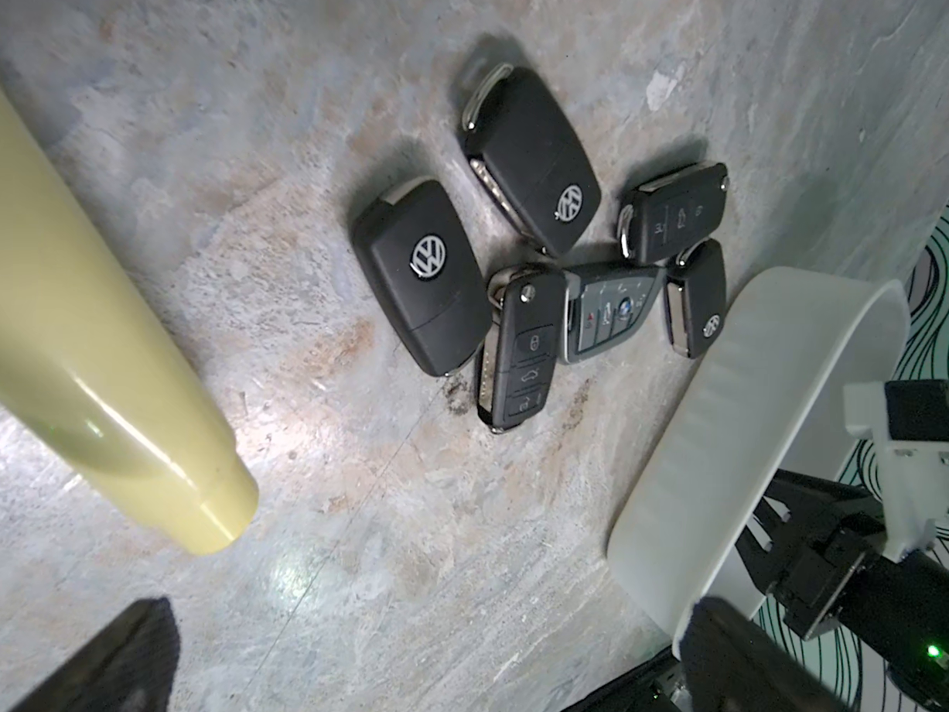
Prompt: How should I move, left or right, to get my gripper in line with the car key seen at (529, 290)?
Response: Right.

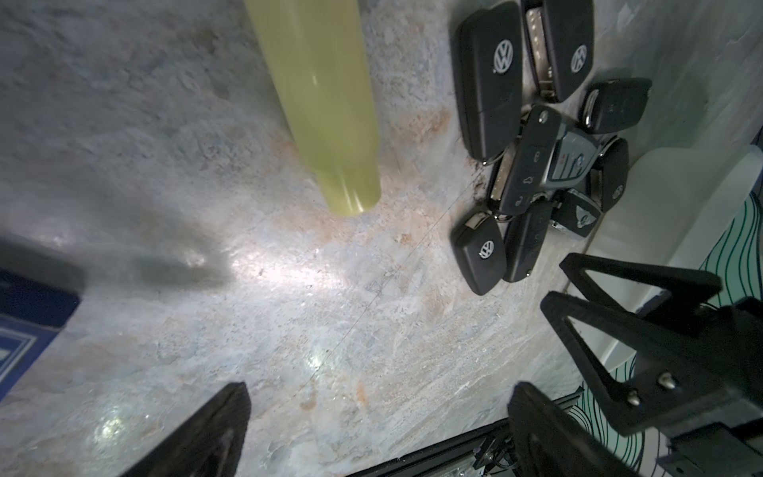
Prompt: How should I move, left or right, to get my gripper in line with the car key seen at (616, 98)?
Response: Right.

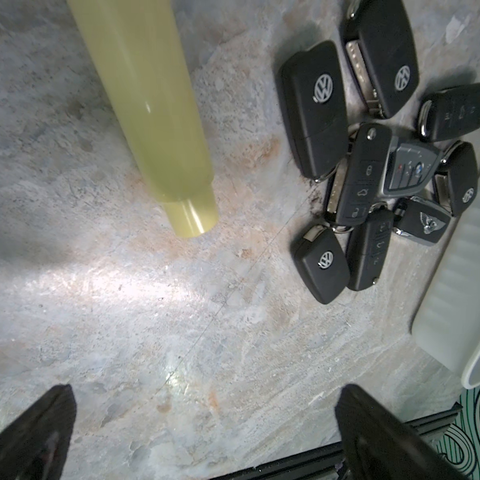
Prompt: How should I move, left or right, to get my gripper in line with the yellow tube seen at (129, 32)?
Response: Left.

